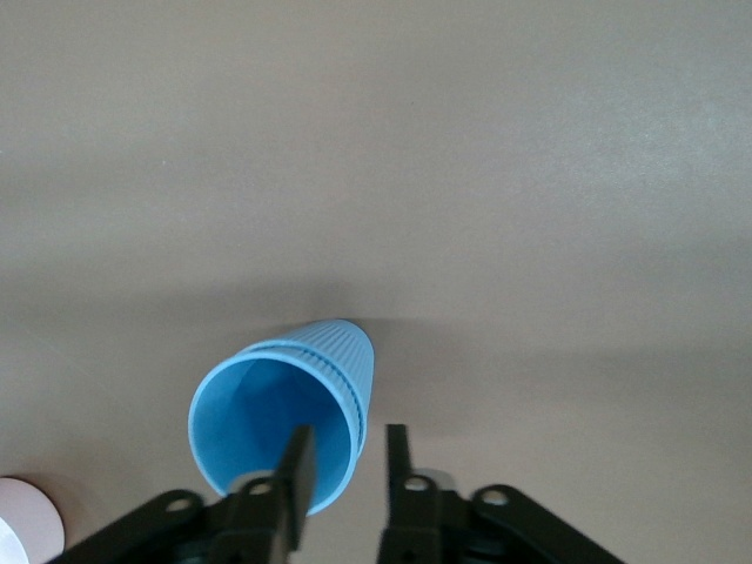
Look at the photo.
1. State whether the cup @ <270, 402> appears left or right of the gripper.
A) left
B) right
A) left
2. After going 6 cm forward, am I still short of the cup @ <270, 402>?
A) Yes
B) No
A) Yes
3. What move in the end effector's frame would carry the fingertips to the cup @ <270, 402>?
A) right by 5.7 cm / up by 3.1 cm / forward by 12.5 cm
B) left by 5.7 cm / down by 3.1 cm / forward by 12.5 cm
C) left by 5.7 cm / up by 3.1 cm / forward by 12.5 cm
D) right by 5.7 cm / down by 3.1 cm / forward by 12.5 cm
B) left by 5.7 cm / down by 3.1 cm / forward by 12.5 cm
